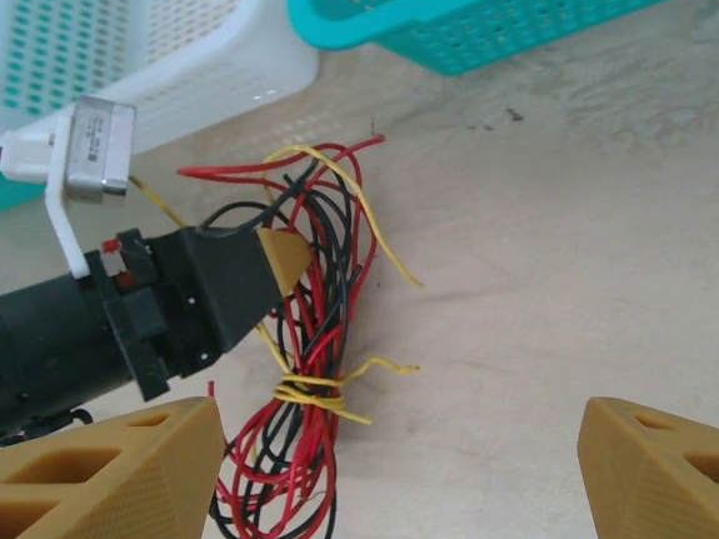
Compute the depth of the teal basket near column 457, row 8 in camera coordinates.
roughly 187 millimetres

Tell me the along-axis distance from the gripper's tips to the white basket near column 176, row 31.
roughly 392 millimetres

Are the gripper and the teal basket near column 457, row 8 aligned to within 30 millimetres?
no

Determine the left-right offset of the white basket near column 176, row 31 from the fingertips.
left 198 millimetres

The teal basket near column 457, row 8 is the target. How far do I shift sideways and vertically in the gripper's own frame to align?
right 20 millimetres, up 68 millimetres

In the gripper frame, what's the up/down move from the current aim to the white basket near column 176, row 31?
up 44 millimetres

